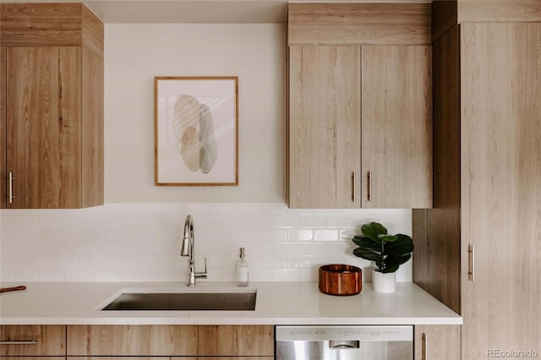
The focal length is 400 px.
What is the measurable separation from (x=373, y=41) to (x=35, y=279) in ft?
7.85

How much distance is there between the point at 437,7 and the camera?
2051mm

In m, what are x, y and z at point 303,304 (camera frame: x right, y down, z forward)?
(0.16, 0.62, 1.96)

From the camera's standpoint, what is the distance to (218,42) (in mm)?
2404

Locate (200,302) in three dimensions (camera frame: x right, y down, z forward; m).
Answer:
(-0.40, 0.71, 2.28)

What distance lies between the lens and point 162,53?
2.40 metres

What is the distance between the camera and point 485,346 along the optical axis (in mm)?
1810

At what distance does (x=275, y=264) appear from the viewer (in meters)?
2.41

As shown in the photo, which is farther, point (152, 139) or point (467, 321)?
point (152, 139)

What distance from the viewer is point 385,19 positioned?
213 centimetres

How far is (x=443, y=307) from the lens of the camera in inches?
75.7

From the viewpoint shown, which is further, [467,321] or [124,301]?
[124,301]

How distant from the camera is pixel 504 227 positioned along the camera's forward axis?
180cm

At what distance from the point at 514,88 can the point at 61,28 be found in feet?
7.47

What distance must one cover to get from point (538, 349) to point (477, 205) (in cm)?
71

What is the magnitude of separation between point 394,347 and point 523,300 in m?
0.63

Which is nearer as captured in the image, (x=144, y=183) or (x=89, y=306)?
(x=89, y=306)

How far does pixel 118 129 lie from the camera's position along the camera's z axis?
2400 millimetres

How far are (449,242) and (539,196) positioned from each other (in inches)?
17.4

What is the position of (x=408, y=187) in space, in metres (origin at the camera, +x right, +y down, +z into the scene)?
(0.74, 0.04, 2.11)

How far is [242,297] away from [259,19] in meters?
1.63
